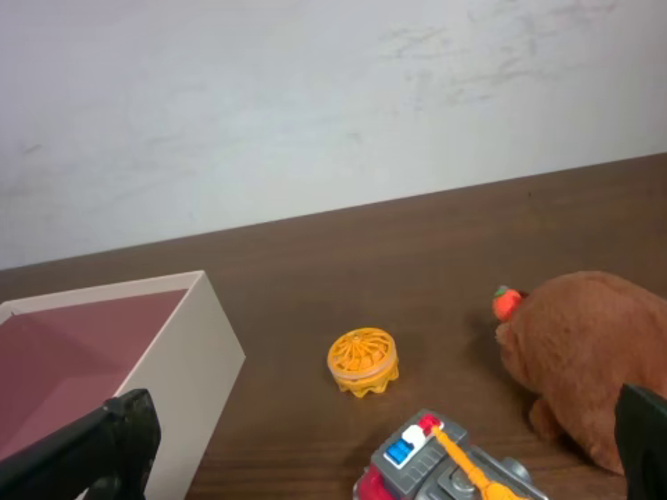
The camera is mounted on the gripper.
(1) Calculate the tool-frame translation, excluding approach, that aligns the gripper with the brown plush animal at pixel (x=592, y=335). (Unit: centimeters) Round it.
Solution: Right: 11 centimeters, down: 7 centimeters
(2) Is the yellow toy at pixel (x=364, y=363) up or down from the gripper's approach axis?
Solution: Down
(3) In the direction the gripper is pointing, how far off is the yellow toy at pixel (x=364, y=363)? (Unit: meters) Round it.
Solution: 0.19 meters
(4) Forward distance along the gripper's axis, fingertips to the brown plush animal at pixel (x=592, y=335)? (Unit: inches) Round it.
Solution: 5 inches
